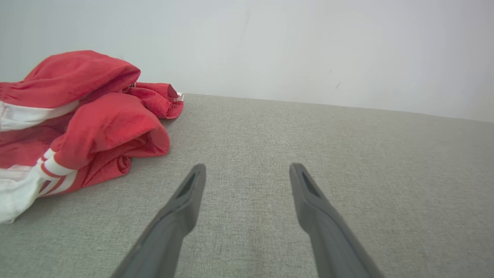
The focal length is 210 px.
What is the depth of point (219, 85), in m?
0.60
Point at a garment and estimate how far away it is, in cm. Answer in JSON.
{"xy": [69, 129], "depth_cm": 15.7}
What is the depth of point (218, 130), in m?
0.30
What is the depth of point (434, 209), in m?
0.22
